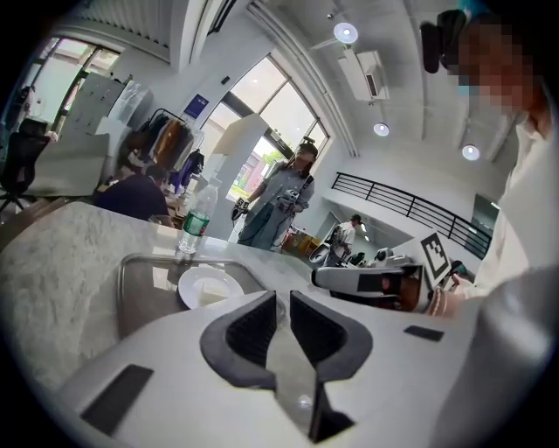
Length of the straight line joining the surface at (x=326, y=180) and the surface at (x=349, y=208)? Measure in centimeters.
About 148 cm.

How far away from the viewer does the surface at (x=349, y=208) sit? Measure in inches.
About 180 in.

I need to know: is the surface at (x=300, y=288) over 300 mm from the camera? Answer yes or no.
Yes.

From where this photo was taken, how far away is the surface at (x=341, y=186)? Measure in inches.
About 199 in.

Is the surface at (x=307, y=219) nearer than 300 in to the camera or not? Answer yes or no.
Yes.

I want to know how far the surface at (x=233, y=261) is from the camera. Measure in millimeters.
About 441 mm.

